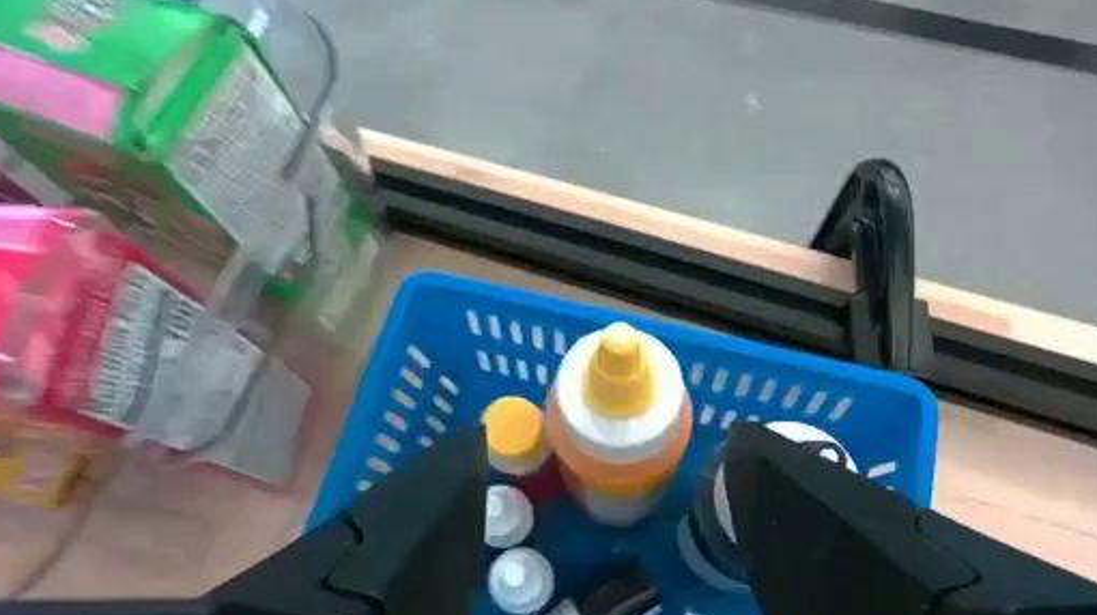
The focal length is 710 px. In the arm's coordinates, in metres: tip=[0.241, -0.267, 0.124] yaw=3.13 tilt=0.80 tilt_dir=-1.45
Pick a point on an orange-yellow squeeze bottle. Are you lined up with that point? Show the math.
Orange-yellow squeeze bottle: pixel (618, 418)
Going straight down, the gripper lands at: (641, 564)
Offset right in the image: about -0.002 m
Offset up in the image: about 0.020 m
Image right, in the arm's axes = (cos(yaw), sin(yaw)) = (cos(3.13), sin(3.13)) = (-1.000, 0.012)
Image up, in the arm's axes = (-sin(yaw), cos(yaw)) = (-0.012, -1.000)
Move = offset right * image right + offset up * image up = -0.002 * (-1.000, 0.012) + 0.020 * (-0.012, -1.000) = (0.002, -0.020) m
Goal = tip + move = (0.241, -0.267) + (0.002, -0.020) = (0.243, -0.287) m
Length of the move = sqrt(0.002^2 + (-0.020)^2) = 0.02010 m
Lined up (within 0.02 m)? 0.02010 >= 0.02, so no
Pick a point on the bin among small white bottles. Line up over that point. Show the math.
Bin among small white bottles: pixel (510, 549)
Going straight down, the gripper lands at: (641, 564)
Offset right in the image: about -0.040 m
Offset up in the image: about 0.004 m
Image right, in the arm's axes = (cos(yaw), sin(yaw)) = (cos(3.13), sin(3.13)) = (-1.000, 0.012)
Image up, in the arm's axes = (-sin(yaw), cos(yaw)) = (-0.012, -1.000)
Move = offset right * image right + offset up * image up = -0.040 * (-1.000, 0.012) + 0.004 * (-0.012, -1.000) = (0.040, -0.004) m
Goal = tip + move = (0.241, -0.267) + (0.040, -0.004) = (0.281, -0.271) m
Length of the move = sqrt(0.040^2 + (-0.004)^2) = 0.040 m
Lined up already (within 0.02 m)? 0.040 >= 0.02, so no
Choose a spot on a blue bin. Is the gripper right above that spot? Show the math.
Blue bin: pixel (411, 345)
Going straight down, the gripper lands at: (641, 564)
Offset right in the image: about -0.066 m
Offset up in the image: about 0.059 m
Image right, in the arm's axes = (cos(yaw), sin(yaw)) = (cos(3.13), sin(3.13)) = (-1.000, 0.012)
Image up, in the arm's axes = (-sin(yaw), cos(yaw)) = (-0.012, -1.000)
Move = offset right * image right + offset up * image up = -0.066 * (-1.000, 0.012) + 0.059 * (-0.012, -1.000) = (0.065, -0.060) m
Goal = tip + move = (0.241, -0.267) + (0.065, -0.060) = (0.306, -0.327) m
Length of the move = sqrt(0.065^2 + (-0.060)^2) = 0.088 m
Lined up (within 0.02 m)? 0.088 >= 0.02, so no
